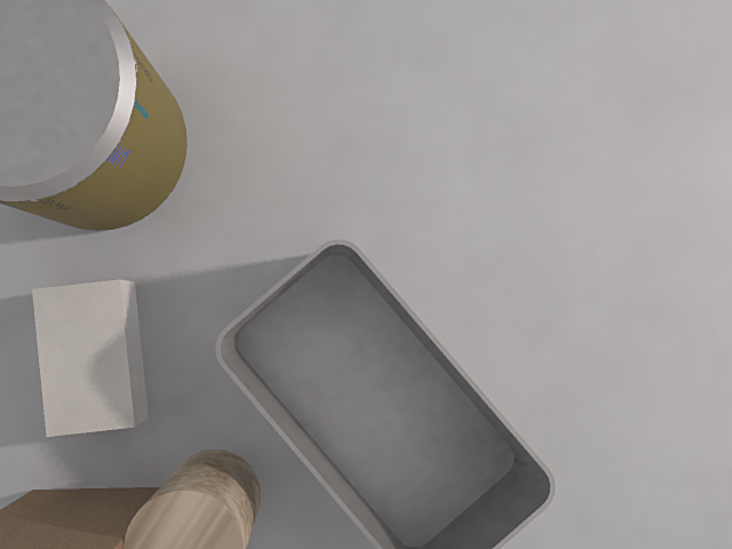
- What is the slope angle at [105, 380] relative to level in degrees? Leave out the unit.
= 0
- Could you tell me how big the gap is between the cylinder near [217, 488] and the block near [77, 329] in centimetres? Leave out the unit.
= 2.3
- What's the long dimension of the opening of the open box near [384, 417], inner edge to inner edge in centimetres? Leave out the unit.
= 11.8
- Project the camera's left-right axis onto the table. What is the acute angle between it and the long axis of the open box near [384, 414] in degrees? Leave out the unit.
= 49
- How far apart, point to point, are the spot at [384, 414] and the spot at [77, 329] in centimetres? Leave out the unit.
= 13.0
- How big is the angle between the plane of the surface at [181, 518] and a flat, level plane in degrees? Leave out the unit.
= 0
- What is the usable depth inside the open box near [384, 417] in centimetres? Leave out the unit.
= 6.0
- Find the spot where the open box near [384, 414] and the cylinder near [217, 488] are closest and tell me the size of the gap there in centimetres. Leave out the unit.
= 2.6
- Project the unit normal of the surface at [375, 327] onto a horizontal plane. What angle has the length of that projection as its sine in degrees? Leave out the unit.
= 0
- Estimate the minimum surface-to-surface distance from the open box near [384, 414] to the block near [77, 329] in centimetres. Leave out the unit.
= 3.9
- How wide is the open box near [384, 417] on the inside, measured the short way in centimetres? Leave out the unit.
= 6.1
